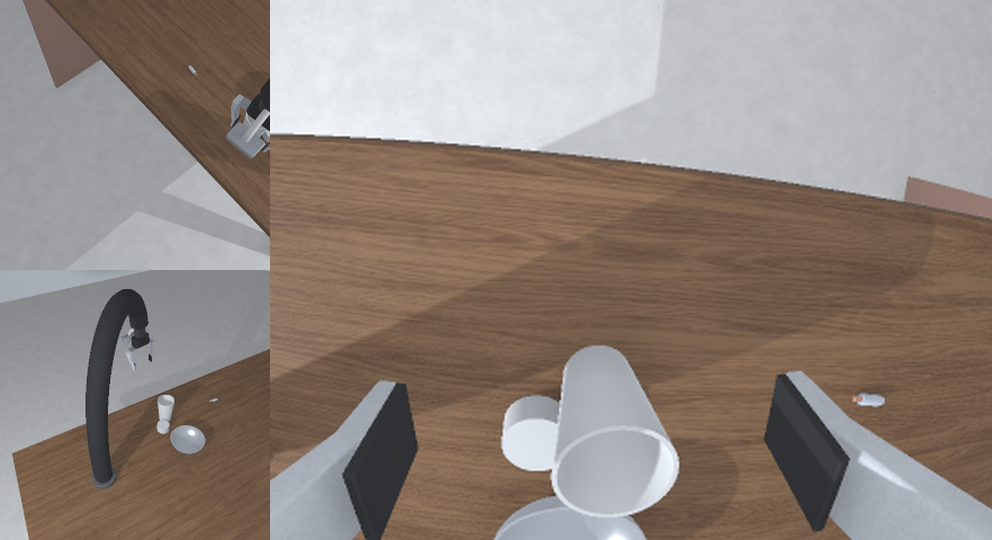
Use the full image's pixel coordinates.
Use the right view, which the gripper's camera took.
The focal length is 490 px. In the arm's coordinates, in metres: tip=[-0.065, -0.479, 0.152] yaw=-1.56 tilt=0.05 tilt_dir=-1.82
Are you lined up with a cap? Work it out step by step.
Cap: at (531, 433)
Where the gripper would land: (560, 206)
Offset right in the image ≈ -0.027 m
Offset up in the image ≈ -0.158 m
Image right, in the arm's axes = (cos(yaw), sin(yaw)) = (cos(-1.56), sin(-1.56)) = (0.011, -1.000)
Image up, in the arm's axes = (-sin(yaw), cos(yaw)) = (1.000, 0.011)
Move = offset right * image right + offset up * image up = -0.027 * (0.011, -1.000) + (-0.158) * (1.000, 0.011) = (-0.158, 0.025) m
New position = tip + move = (-0.065, -0.479) + (-0.158, 0.025) = (-0.223, -0.454) m
Length of the move = sqrt((-0.158)^2 + 0.025^2) = 0.160 m
Lined up (within 0.02 m)? 0.160 >= 0.02, so no
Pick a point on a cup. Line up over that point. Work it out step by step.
Cup: at (613, 457)
Where the gripper would land: (560, 206)
Offset right in the image ≈ 0.028 m
Offset up in the image ≈ -0.155 m
Image right, in the arm's axes = (cos(yaw), sin(yaw)) = (cos(-1.56), sin(-1.56)) = (0.011, -1.000)
Image up, in the arm's axes = (-sin(yaw), cos(yaw)) = (1.000, 0.011)
Move = offset right * image right + offset up * image up = 0.028 * (0.011, -1.000) + (-0.155) * (1.000, 0.011) = (-0.155, -0.030) m
New position = tip + move = (-0.065, -0.479) + (-0.155, -0.030) = (-0.220, -0.509) m
Length of the move = sqrt((-0.155)^2 + (-0.030)^2) = 0.158 m
Lined up already (within 0.02 m)? 0.158 >= 0.02, so no
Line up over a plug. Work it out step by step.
Plug: at (868, 399)
Where the gripper would land: (560, 206)
Offset right in the image ≈ 0.273 m
Offset up in the image ≈ -0.179 m
Image right, in the arm's axes = (cos(yaw), sin(yaw)) = (cos(-1.56), sin(-1.56)) = (0.011, -1.000)
Image up, in the arm's axes = (-sin(yaw), cos(yaw)) = (1.000, 0.011)
Move = offset right * image right + offset up * image up = 0.273 * (0.011, -1.000) + (-0.179) * (1.000, 0.011) = (-0.176, -0.275) m
New position = tip + move = (-0.065, -0.479) + (-0.176, -0.275) = (-0.241, -0.754) m
Length of the move = sqrt((-0.176)^2 + (-0.275)^2) = 0.326 m
Lined up already (within 0.02 m)? 0.326 >= 0.02, so no
